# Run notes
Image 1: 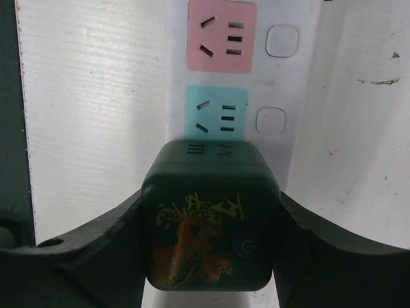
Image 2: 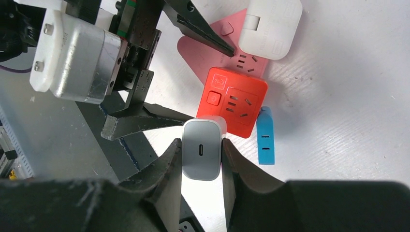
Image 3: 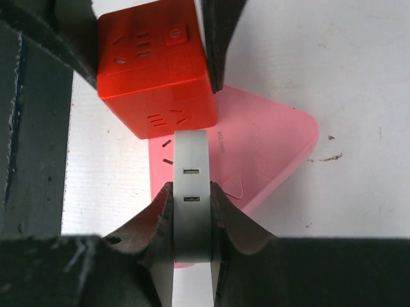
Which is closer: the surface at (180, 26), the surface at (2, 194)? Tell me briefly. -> Should be the surface at (180, 26).
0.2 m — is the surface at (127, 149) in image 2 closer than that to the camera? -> No
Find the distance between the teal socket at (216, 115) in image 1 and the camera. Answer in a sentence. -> The teal socket at (216, 115) in image 1 sits about 0.152 m away.
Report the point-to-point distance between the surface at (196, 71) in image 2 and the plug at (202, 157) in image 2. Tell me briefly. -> ~0.151 m
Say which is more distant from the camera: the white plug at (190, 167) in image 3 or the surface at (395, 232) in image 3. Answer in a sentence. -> My answer is the surface at (395, 232) in image 3.
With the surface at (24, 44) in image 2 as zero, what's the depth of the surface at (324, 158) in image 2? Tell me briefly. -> 0.094 m.
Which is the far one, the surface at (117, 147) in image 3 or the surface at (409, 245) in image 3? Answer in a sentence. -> The surface at (117, 147) in image 3 is farther.
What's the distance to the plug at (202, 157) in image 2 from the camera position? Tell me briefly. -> 0.147 m from the camera.
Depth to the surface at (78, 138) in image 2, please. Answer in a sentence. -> The surface at (78, 138) in image 2 sits about 0.484 m away.
